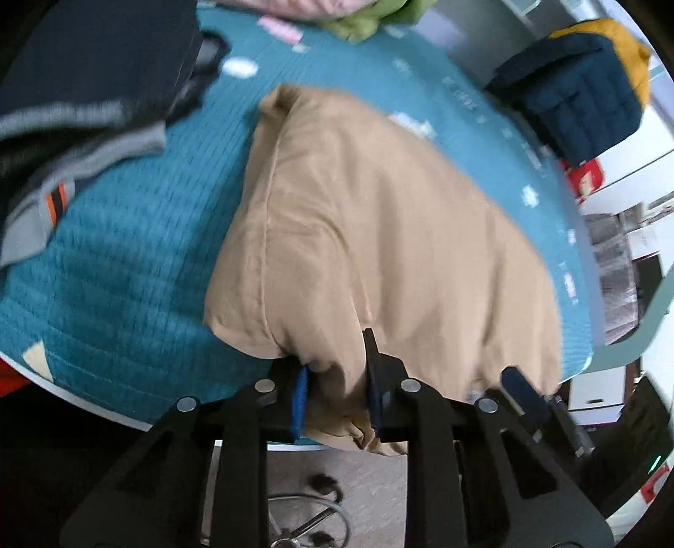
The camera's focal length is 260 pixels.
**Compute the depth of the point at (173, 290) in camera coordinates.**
Around 5.3 in.

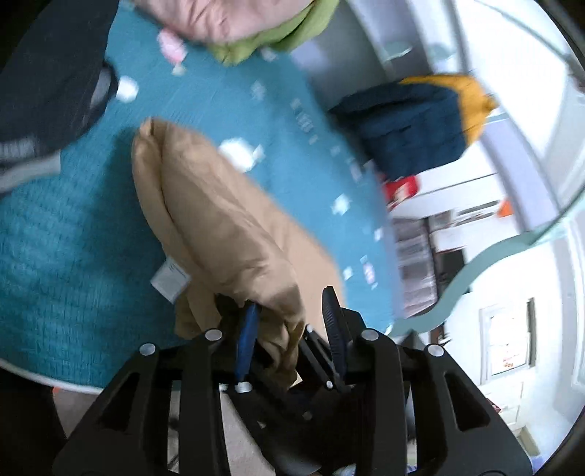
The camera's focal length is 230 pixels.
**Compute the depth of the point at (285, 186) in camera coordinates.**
Around 19.6 in.

